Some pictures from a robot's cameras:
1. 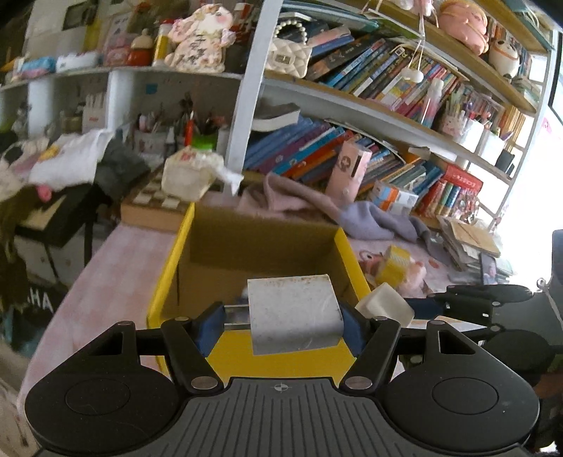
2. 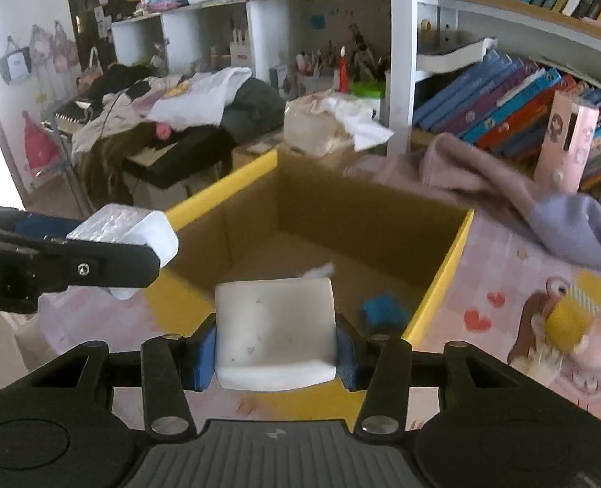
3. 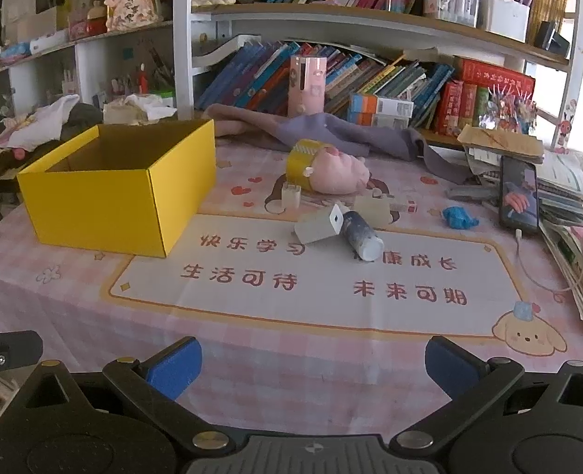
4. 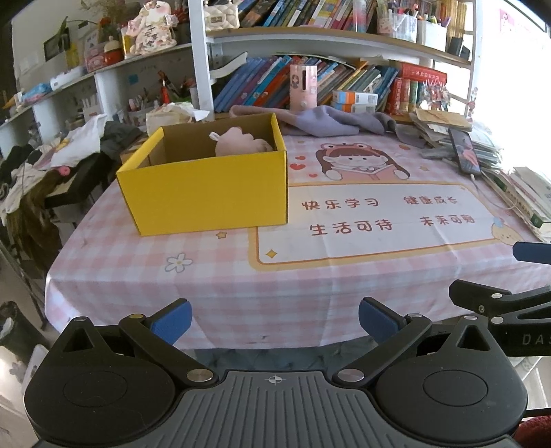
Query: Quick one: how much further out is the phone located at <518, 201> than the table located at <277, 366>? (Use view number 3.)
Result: 18.7 centimetres
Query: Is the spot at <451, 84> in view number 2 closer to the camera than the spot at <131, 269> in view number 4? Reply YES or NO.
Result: NO
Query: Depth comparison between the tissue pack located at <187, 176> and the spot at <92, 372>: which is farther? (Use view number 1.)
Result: the tissue pack located at <187, 176>
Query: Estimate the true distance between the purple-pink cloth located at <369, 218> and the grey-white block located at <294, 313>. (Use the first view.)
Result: 56.0 centimetres
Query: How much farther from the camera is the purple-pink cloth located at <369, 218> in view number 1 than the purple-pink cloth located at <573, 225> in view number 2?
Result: 24.0 centimetres
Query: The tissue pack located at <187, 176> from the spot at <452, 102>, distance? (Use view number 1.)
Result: 75.1 centimetres
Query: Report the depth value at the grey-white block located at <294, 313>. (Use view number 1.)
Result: 12.5 centimetres
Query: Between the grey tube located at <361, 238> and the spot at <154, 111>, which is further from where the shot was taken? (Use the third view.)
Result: the spot at <154, 111>
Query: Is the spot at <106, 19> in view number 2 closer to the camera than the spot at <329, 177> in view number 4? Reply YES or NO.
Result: NO
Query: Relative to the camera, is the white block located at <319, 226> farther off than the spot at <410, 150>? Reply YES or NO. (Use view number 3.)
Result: NO
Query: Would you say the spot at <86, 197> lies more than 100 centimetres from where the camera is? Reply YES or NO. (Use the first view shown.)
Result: NO
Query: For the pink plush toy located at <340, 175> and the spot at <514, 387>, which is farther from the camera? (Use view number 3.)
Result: the pink plush toy located at <340, 175>
